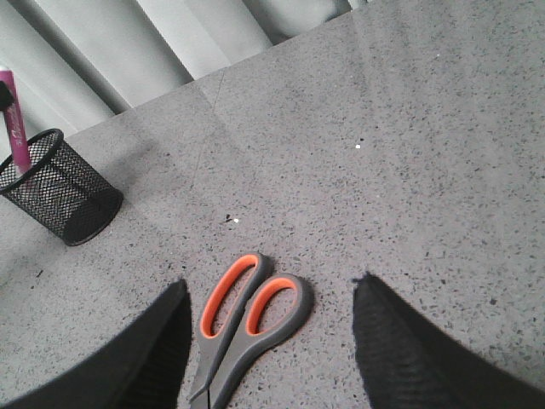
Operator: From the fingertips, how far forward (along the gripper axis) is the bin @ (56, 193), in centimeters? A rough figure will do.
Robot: 30
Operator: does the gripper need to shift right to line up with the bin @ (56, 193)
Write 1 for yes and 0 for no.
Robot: 0
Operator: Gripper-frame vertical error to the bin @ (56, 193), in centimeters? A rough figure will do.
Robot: 8 down
